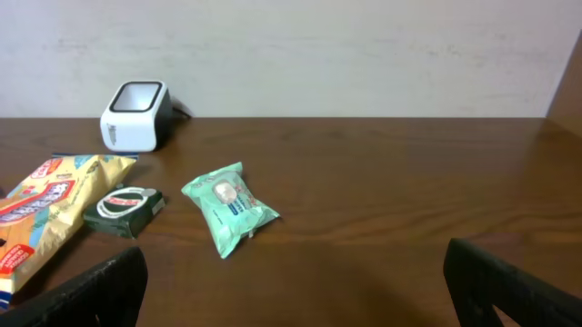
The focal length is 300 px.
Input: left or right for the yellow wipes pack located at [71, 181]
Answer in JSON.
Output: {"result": "left"}
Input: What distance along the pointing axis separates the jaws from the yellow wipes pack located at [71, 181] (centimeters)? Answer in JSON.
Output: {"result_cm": 23.8}
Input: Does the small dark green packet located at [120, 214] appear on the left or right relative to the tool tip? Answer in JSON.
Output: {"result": "left"}
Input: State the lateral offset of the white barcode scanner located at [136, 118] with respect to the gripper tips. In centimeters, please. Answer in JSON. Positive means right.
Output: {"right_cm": -24.0}
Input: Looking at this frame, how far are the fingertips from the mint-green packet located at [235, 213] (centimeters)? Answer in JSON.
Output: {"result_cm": 22.7}
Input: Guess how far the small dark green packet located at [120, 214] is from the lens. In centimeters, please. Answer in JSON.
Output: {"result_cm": 31.8}
